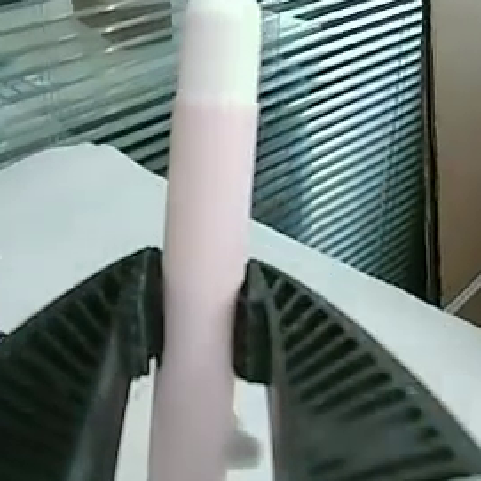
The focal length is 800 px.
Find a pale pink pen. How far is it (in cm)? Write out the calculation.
Position in the image: (220, 47)
Edge pixels: (163, 277), (241, 283)
Span in the image = √((241 - 163)² + (283 - 277)²) = 78 px
Real span ≈ 1.2 cm
Depth = focal length × real span / span in the image = 800 × 1.2 / 78 = 12.3 cm
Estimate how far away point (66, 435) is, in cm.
9.0
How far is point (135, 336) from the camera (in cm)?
11.5
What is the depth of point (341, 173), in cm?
113.6
